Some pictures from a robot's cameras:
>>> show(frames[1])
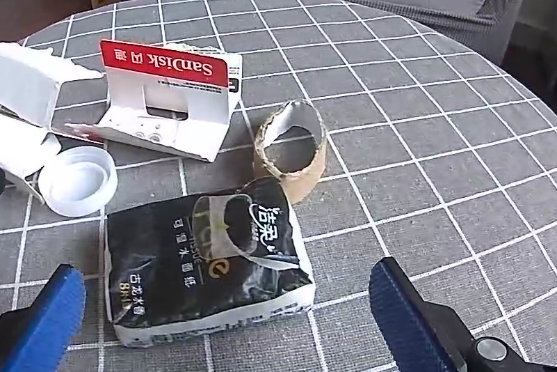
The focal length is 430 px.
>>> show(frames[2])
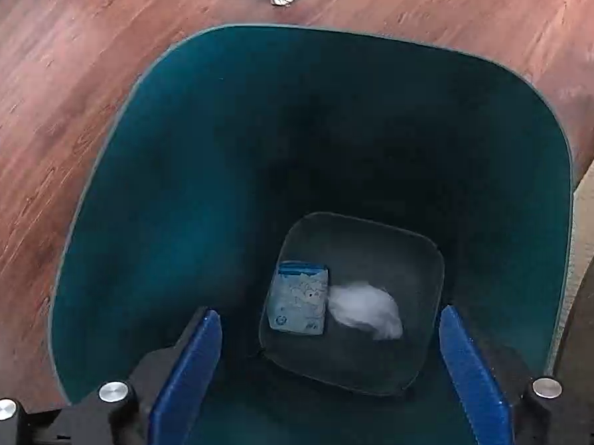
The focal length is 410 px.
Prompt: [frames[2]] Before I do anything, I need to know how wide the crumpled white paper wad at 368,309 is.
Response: Probably around 4.6 cm.

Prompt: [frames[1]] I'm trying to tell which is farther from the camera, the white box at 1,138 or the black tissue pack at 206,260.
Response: The white box lies farther out.

